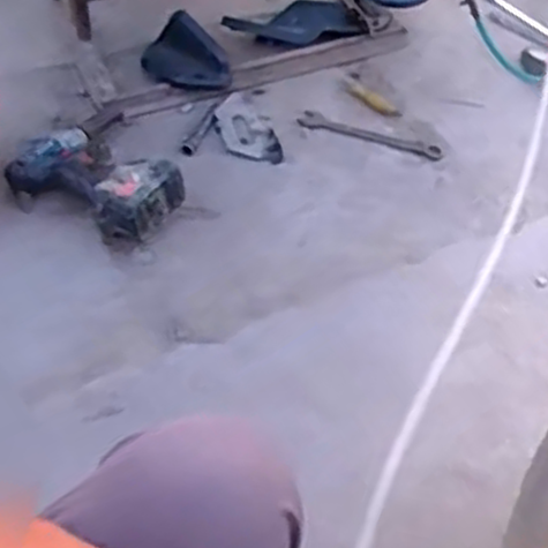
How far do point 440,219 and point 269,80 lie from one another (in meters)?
0.42

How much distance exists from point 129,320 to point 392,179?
469mm

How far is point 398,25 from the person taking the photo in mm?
1580

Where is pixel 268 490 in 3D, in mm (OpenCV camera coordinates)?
(-1, 112, 495)

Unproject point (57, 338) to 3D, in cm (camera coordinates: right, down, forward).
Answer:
(-27.2, 7.7, 118.6)

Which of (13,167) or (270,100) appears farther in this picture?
(270,100)

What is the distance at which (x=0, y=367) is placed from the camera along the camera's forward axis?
1165 mm

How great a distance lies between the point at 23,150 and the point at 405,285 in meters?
0.60

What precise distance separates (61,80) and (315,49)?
1.477 ft

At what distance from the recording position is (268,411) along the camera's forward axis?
1.13 meters

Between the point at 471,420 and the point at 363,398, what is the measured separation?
13.5 centimetres

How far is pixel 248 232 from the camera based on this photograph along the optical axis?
1303 mm

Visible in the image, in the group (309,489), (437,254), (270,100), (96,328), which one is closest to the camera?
(309,489)

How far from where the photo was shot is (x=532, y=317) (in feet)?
3.92

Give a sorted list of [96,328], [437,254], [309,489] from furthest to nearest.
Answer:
1. [437,254]
2. [96,328]
3. [309,489]

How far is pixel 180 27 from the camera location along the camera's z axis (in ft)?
5.05

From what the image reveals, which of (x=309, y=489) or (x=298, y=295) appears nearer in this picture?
(x=309, y=489)

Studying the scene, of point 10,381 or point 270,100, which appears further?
point 270,100

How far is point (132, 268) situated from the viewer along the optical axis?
126.5 centimetres

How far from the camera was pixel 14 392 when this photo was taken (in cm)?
115.3

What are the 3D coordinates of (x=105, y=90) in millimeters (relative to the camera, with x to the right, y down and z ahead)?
(-277, -304, 1470)

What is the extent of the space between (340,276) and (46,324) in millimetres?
394

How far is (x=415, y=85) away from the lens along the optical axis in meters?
1.50
